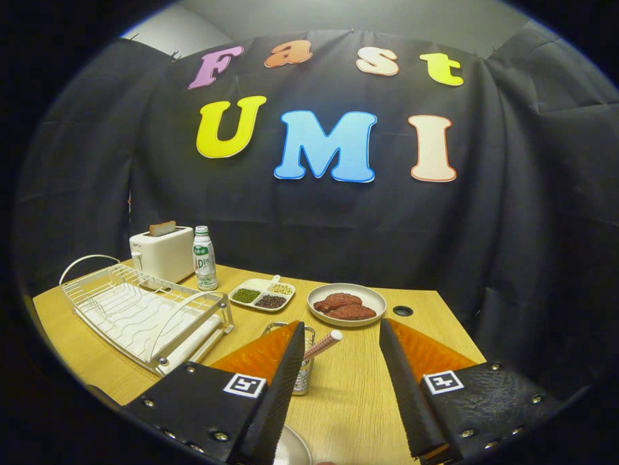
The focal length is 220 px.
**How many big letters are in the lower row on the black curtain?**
Three letters.

**At what distance from the camera does the wooden table seen at column 358, row 391 appear (cm)?**
Its depth is about 24.2 centimeters.

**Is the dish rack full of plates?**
No, it's empty.

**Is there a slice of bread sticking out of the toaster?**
Yes, some bread is poking out of the top of the toaster.

**What's the camera's distance to the bottle seen at column 205, row 258 (cm)?**
Roughly 56.1 centimeters.

**i need the depth for the point at column 456, row 152
(Unit: cm)**
The camera is 63.0 centimeters from the point at column 456, row 152.

